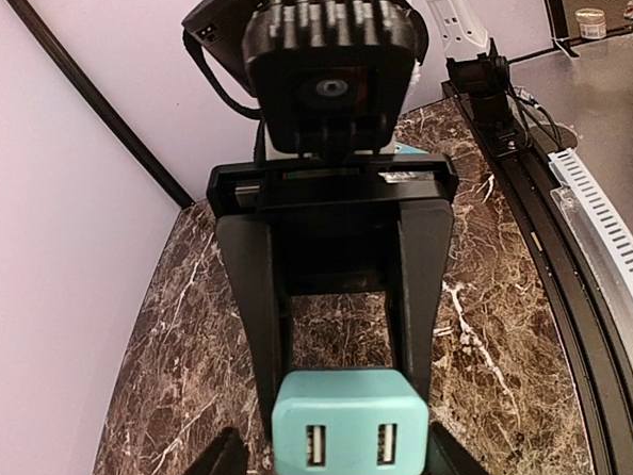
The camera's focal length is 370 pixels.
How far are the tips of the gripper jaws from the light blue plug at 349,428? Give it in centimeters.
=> 1.5 centimeters
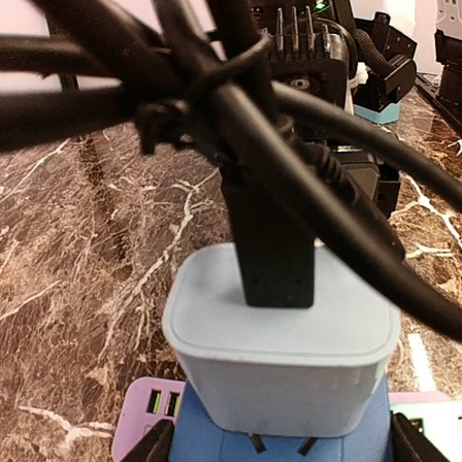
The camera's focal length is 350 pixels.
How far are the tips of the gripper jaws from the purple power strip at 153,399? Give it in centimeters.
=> 8.4 centimeters
